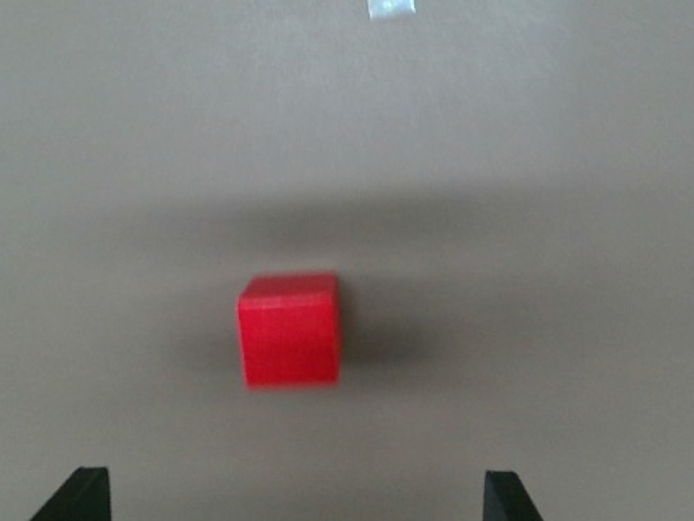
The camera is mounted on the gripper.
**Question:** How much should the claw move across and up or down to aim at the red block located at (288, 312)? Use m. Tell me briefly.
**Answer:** Roughly 0.015 m left and 0.015 m up.

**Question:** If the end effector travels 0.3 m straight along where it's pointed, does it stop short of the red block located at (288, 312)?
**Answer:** No.

